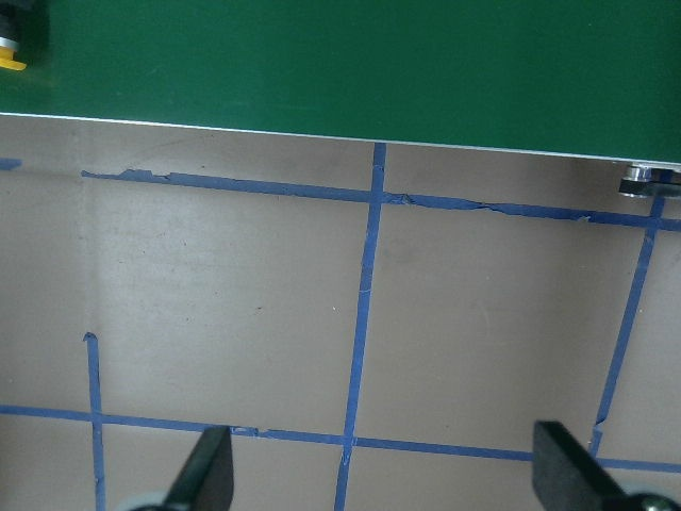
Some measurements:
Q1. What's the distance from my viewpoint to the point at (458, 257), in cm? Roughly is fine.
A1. The camera is 43 centimeters from the point at (458, 257).

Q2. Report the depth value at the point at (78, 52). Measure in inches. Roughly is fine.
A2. It's about 13 inches away.

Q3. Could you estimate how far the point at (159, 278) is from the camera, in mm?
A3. It's 442 millimeters away.

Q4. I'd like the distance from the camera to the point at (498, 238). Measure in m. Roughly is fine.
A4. 0.43 meters.

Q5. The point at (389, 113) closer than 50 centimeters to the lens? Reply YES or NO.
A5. YES

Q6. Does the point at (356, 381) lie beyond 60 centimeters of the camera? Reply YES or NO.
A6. NO

